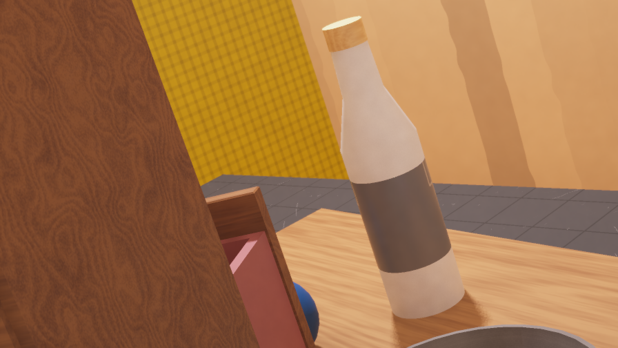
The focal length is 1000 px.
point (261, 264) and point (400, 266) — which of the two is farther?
point (400, 266)

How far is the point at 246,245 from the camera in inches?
25.34

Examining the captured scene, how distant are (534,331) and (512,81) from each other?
2.192ft

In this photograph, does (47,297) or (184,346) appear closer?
(47,297)

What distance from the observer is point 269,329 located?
63.3cm

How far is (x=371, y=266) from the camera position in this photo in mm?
898

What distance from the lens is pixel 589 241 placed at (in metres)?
0.807

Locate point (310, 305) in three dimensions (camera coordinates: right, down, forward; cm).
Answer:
(0.1, 9.9, 75.0)

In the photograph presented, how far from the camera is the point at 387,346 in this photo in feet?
2.430

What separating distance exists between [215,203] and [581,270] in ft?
0.954

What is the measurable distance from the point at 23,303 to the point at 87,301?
4.3 cm

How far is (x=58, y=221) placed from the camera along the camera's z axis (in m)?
0.409

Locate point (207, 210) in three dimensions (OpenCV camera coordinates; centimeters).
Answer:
(-5.5, 2.0, 54.0)

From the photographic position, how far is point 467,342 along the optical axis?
24.36 inches

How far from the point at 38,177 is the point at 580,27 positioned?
0.839 m

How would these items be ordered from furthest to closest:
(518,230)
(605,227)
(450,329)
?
(518,230) > (605,227) > (450,329)

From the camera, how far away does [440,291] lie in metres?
0.763
